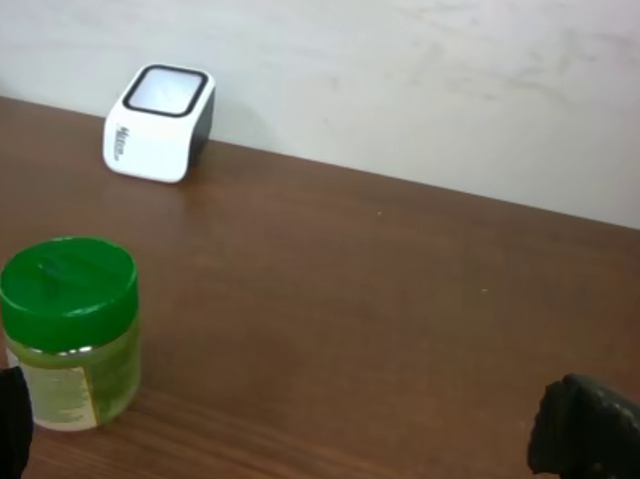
Is the green-lidded jar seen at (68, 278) within a radius of 130 mm around the gripper fingertips?
Answer:
no
